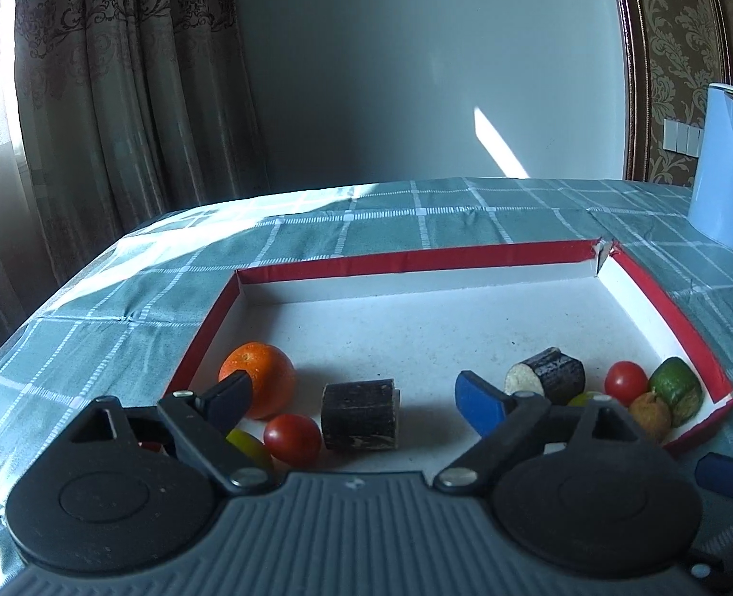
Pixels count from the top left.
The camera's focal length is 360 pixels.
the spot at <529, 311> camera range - 244 mm
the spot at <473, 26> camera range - 769 mm
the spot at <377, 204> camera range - 481 mm
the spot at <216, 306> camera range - 236 mm
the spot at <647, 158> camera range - 701 mm
